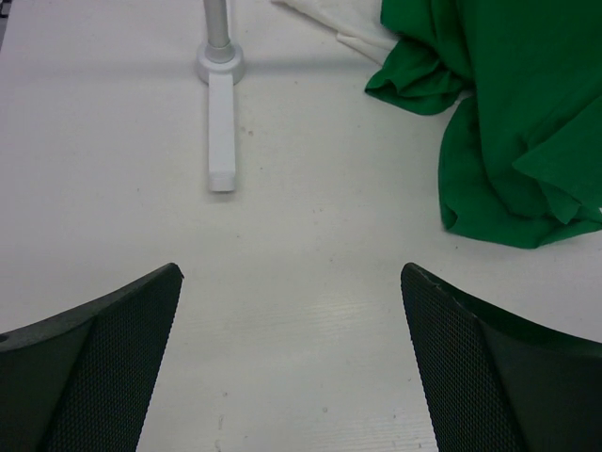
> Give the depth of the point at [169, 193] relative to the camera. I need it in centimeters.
40 cm
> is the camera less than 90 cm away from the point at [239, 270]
Yes
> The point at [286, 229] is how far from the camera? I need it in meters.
0.40 m
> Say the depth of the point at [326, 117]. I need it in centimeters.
46 cm
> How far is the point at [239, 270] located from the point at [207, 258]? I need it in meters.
0.04 m
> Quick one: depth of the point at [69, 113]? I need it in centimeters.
43 cm
